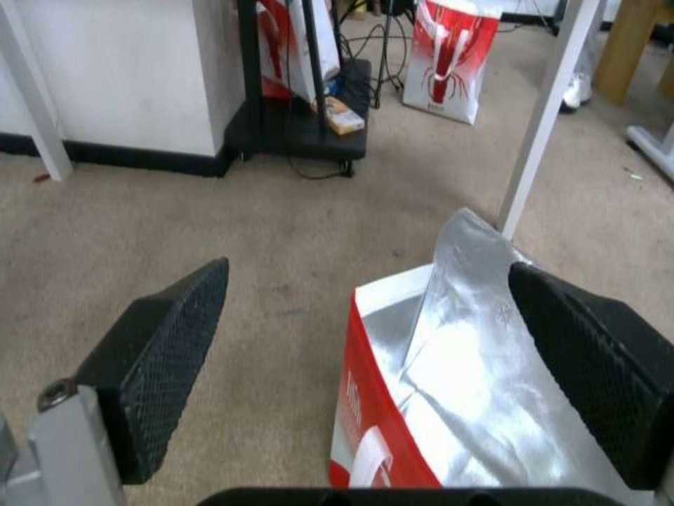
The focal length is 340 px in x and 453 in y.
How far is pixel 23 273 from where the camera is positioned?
0.727 meters

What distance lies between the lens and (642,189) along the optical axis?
1090 millimetres

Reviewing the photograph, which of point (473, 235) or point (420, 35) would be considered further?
point (420, 35)

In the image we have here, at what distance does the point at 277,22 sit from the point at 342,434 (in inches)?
34.82

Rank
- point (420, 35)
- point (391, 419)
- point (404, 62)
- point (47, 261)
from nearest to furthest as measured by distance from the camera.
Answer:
point (391, 419) < point (47, 261) < point (420, 35) < point (404, 62)

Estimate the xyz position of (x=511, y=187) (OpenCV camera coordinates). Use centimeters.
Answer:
(43.5, -12.7, 84.3)

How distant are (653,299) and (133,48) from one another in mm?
1322

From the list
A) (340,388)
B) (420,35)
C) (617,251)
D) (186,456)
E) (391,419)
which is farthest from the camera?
(420,35)

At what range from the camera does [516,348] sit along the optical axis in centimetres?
40.0

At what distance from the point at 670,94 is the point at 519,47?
77.4 cm

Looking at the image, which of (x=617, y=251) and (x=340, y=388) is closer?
(x=340, y=388)

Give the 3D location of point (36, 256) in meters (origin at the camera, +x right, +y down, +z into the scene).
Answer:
(-0.683, 0.001, 0.759)

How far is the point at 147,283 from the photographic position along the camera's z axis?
2.377 ft

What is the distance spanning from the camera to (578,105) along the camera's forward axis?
4.887 feet

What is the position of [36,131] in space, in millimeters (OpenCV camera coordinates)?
(-789, -243, 876)

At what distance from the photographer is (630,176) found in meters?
1.145

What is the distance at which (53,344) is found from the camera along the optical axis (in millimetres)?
620

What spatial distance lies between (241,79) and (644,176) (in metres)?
1.391

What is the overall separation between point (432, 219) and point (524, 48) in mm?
1746

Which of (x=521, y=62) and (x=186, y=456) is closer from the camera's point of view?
(x=186, y=456)

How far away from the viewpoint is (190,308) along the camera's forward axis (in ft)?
0.299

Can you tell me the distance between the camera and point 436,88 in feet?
4.271

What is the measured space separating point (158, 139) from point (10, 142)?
0.463m
